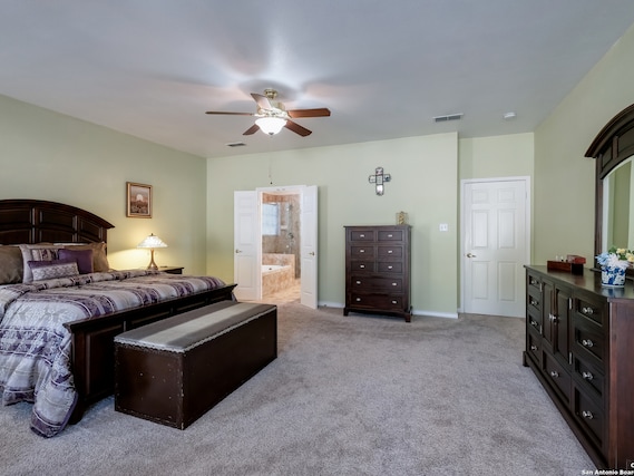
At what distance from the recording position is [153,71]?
117 inches

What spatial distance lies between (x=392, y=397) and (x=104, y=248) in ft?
12.3

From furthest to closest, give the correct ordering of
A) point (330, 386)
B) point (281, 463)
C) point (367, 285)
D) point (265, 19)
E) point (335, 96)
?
point (367, 285) > point (335, 96) > point (330, 386) > point (265, 19) > point (281, 463)

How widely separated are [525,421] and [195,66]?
145 inches

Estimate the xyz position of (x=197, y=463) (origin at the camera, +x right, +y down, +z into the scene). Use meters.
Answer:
(-0.64, 1.22, 1.78)

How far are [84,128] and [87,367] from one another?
3.39 meters

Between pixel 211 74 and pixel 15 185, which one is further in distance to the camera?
pixel 15 185

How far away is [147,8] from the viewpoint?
2143 millimetres

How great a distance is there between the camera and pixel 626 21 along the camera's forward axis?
2.20 meters

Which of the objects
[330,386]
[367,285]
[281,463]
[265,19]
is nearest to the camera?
[281,463]

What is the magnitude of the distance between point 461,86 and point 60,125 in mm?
4624

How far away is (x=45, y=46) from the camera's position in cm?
260

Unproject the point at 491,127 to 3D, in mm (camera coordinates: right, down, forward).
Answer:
(2366, -1491, 4417)

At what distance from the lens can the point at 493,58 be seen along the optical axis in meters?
2.71

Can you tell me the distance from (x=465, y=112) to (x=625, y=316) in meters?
3.00

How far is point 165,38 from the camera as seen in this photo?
2453 mm

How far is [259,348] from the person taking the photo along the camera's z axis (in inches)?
115

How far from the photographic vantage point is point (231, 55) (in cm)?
267

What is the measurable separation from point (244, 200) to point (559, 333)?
5.01 meters

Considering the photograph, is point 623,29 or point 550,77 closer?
point 623,29

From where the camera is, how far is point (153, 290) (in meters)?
2.90

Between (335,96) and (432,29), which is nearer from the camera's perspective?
(432,29)

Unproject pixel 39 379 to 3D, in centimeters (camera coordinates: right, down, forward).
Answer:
(-178, 91, 214)
